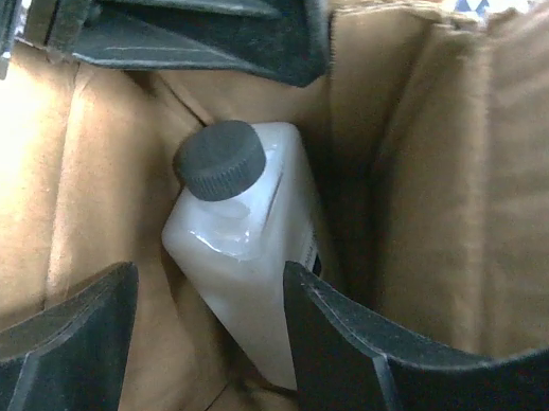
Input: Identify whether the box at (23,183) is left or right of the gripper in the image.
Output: Left.
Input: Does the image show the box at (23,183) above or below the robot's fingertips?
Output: Above.
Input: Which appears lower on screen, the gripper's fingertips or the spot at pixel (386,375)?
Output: The spot at pixel (386,375).
